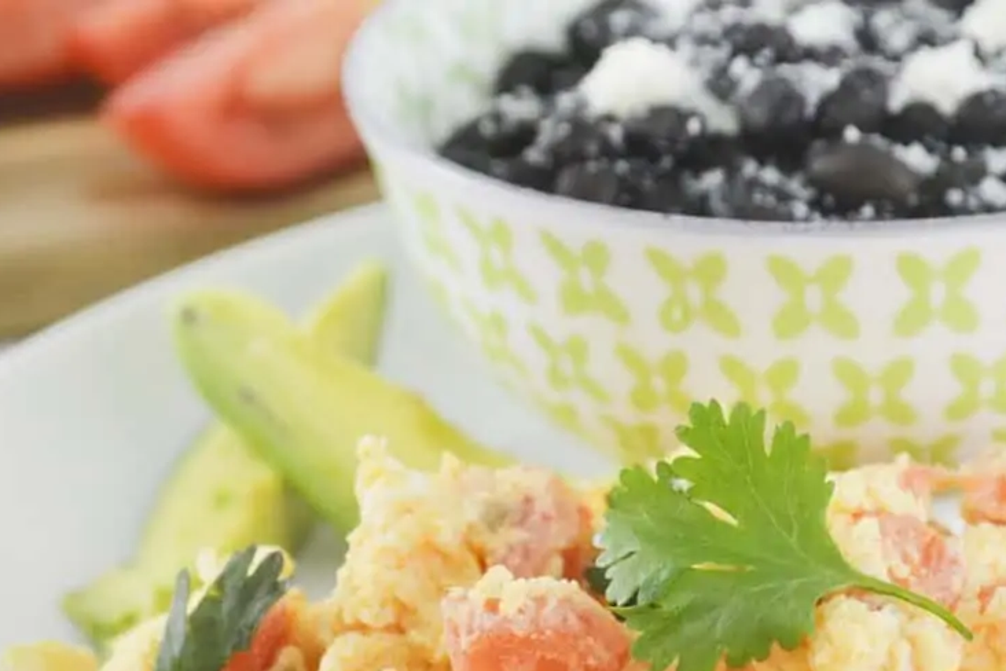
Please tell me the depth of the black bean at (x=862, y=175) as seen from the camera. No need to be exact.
Approx. 40 cm
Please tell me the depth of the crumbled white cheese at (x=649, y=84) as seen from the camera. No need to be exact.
Approx. 41 cm
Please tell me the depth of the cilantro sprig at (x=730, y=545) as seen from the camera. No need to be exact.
Approx. 33 cm
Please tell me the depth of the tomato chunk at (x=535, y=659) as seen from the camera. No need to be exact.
Approx. 33 cm
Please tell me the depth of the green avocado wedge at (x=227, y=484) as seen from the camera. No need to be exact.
Approx. 45 cm
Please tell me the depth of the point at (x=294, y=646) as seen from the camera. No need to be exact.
Approx. 36 cm
